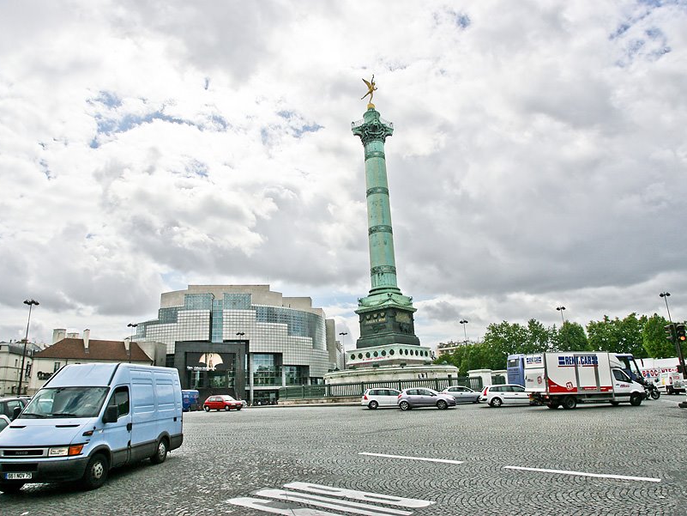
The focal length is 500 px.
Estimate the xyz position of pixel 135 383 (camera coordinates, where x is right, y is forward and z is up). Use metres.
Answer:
(-4.32, 10.39, -2.60)

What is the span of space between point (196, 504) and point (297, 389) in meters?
44.8

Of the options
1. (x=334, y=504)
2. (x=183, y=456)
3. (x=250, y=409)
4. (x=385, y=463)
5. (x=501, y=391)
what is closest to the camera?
(x=334, y=504)

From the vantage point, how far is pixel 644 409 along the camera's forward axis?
23.3 metres

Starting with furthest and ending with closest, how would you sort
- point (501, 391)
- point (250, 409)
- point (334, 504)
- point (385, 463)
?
1. point (250, 409)
2. point (501, 391)
3. point (385, 463)
4. point (334, 504)

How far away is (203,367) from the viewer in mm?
77732

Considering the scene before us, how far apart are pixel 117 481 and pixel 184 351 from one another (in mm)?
71385

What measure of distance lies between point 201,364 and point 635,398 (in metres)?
64.2

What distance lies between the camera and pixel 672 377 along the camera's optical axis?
45338 mm

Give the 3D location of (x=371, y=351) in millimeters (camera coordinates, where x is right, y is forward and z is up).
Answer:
(3105, 55310, -10281)

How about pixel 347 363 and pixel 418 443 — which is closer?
pixel 418 443

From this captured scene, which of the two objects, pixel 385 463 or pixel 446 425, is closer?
pixel 385 463

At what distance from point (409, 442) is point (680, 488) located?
7.04m

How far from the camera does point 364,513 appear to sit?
631 cm

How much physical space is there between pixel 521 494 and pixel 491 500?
0.60 m

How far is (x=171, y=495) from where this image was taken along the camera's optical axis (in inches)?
306

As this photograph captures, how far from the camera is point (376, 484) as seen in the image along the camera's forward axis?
8.05 meters

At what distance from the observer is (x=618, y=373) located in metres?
25.9

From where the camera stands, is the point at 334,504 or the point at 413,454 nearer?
the point at 334,504

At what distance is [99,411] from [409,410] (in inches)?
904

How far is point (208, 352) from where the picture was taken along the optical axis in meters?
78.9

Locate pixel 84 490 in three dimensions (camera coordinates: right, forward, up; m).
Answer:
(-4.33, 8.38, -3.89)

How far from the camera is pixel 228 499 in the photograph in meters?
7.37
